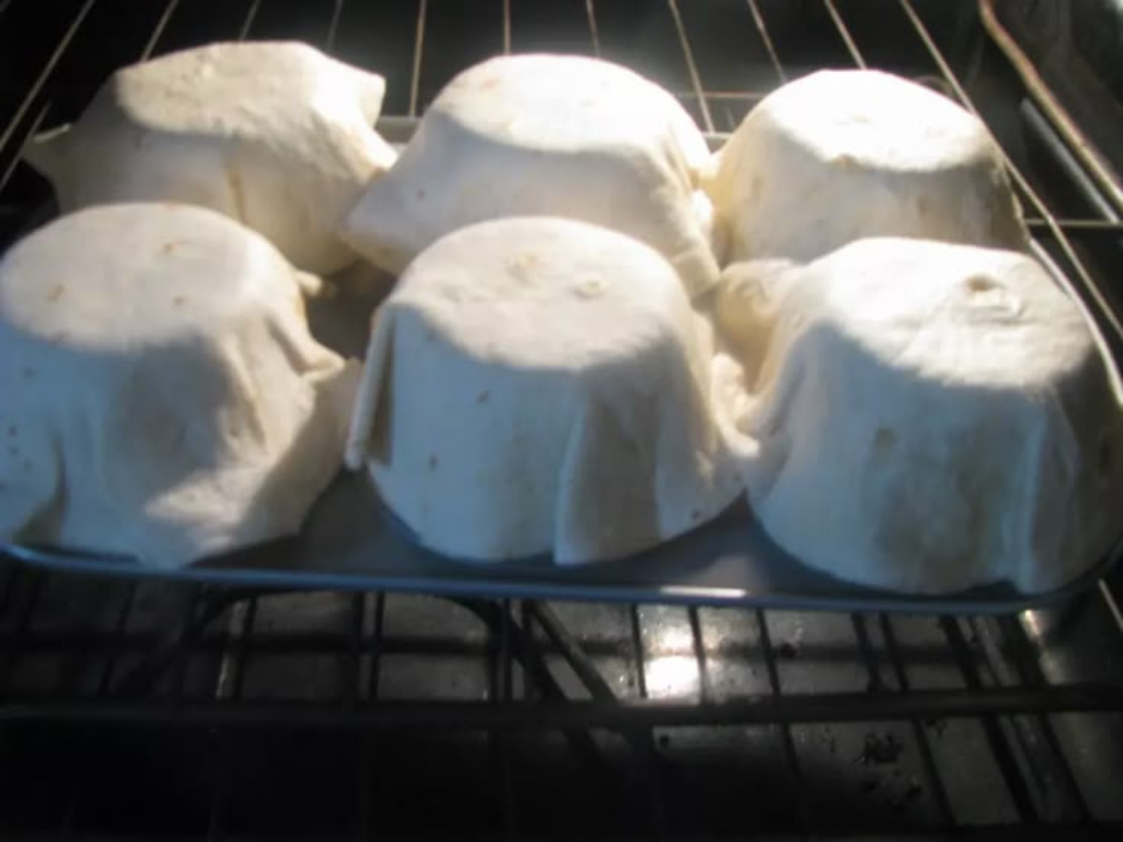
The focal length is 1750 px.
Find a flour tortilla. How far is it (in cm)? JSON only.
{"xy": [542, 398], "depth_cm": 43.4}
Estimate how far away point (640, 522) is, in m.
0.454
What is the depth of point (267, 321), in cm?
46.7
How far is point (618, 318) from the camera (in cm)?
44.8
